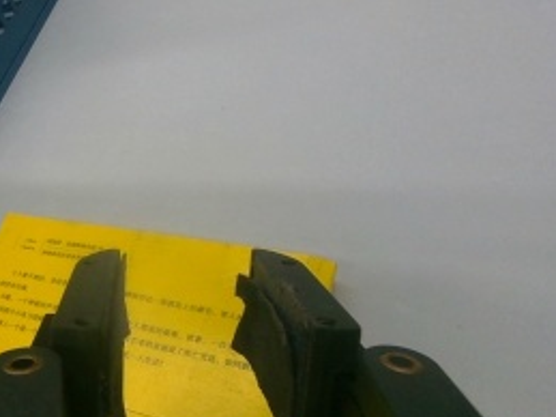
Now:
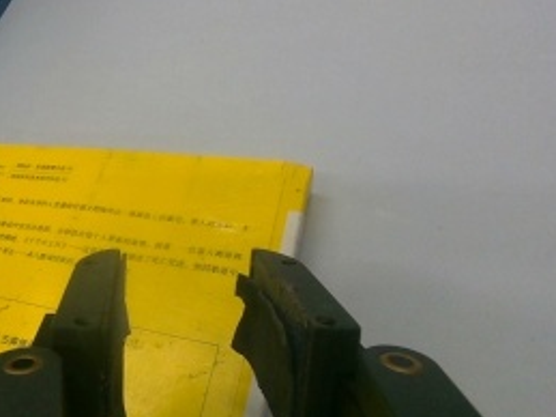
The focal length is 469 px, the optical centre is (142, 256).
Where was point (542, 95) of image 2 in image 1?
[555, 193]
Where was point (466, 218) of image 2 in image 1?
[484, 317]
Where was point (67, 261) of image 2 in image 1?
hidden
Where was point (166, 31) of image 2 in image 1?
[187, 94]
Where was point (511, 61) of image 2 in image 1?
[525, 153]
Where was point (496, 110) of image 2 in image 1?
[512, 205]
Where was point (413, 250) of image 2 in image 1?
[433, 348]
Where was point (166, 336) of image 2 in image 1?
out of view
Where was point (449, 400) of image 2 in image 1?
on the gripper
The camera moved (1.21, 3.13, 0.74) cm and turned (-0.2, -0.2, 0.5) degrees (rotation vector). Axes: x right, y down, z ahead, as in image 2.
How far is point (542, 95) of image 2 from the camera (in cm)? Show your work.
In image 1: (555, 193)
Lens distortion: small
Corrected for the turn = (555, 193) rotated by (0.2, 0.2, -0.5) degrees = (558, 188)
Shift in y = 188 - 95 = 93 px
Pixels from centre = 188 - 256 = -68 px
Depth = (focal length * move down - pixels from centre * move ahead) / shift = (469 * 3.13 - (-68) * 0.74) / 93 = (1467.97 - (-50.32)) / 93 = 1518.29 / 93 = 16.3 cm
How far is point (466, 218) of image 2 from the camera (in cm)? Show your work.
In image 1: (484, 317)
Lens distortion: small
Corrected for the turn = (484, 317) rotated by (0.2, 0.2, -0.5) degrees = (487, 312)
Shift in y = 312 - 218 = 94 px
Pixels from centre = 312 - 256 = 56 px
Depth = (focal length * move down - pixels from centre * move ahead) / shift = (469 * 3.13 - 56 * 0.74) / 94 = (1467.97 - 41.44) / 94 = 1426.53 / 94 = 15.2 cm
